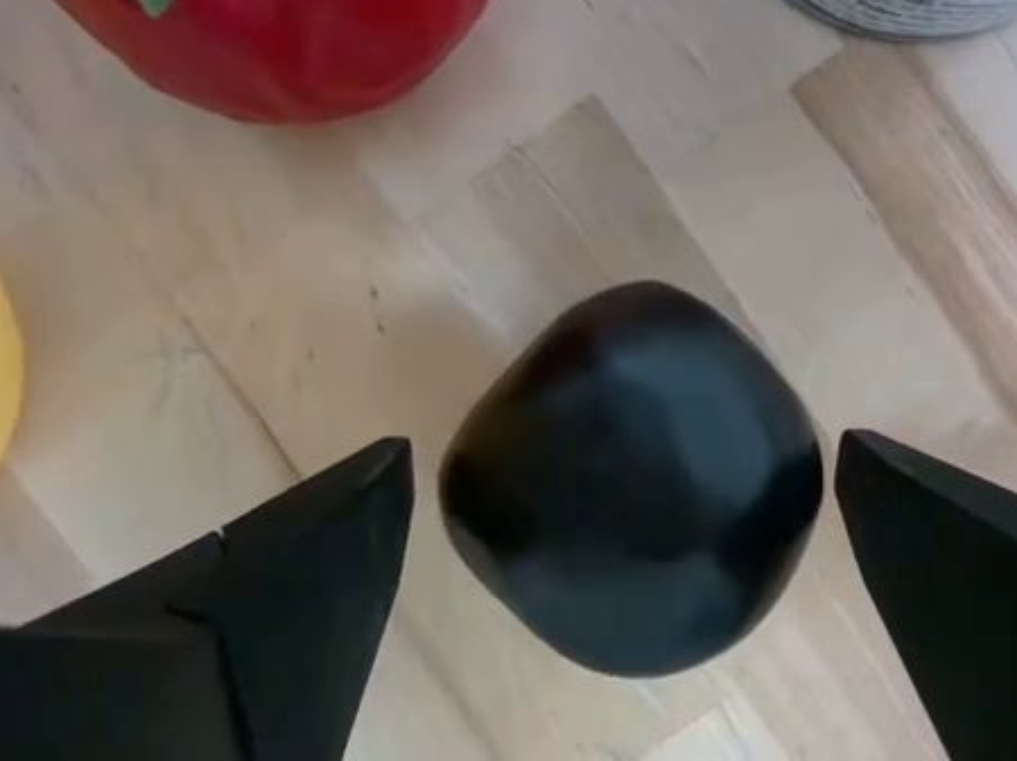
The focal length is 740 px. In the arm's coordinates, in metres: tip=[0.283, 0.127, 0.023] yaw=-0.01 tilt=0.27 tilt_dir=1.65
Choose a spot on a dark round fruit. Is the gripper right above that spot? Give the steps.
Dark round fruit: pixel (631, 479)
Going straight down, the gripper lands at: (643, 474)
Error right in the image ≈ -0.003 m
Error up in the image ≈ 0.004 m
Image right, in the arm's axes = (cos(yaw), sin(yaw)) = (cos(-0.01), sin(-0.01)) = (1.000, -0.010)
Image up, in the arm's axes = (-sin(yaw), cos(yaw)) = (0.010, 1.000)
Move = error right × image right + error up × image up = -0.003 × (1.000, -0.010) + 0.004 × (0.010, 1.000) = (-0.003, 0.004) m
Goal = tip + move = (0.283, 0.127) + (-0.003, 0.004) = (0.280, 0.131) m
Length of the move = √((-0.003)² + 0.004²) = 0.005 m
Lined up (within 0.02 m)? 0.005 < 0.02, so yes
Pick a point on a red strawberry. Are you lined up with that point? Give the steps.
Red strawberry: pixel (272, 14)
Going straight down, the gripper lands at: (643, 474)
Error right in the image ≈ -0.045 m
Error up in the image ≈ 0.059 m
Image right, in the arm's axes = (cos(yaw), sin(yaw)) = (cos(-0.01), sin(-0.01)) = (1.000, -0.010)
Image up, in the arm's axes = (-sin(yaw), cos(yaw)) = (0.010, 1.000)
Move = error right × image right + error up × image up = -0.045 × (1.000, -0.010) + 0.059 × (0.010, 1.000) = (-0.044, 0.059) m
Goal = tip + move = (0.283, 0.127) + (-0.044, 0.059) = (0.239, 0.186) m
Length of the move = √((-0.044)² + 0.059²) = 0.074 m
Lined up (within 0.02 m)? 0.074 ≥ 0.02, so no
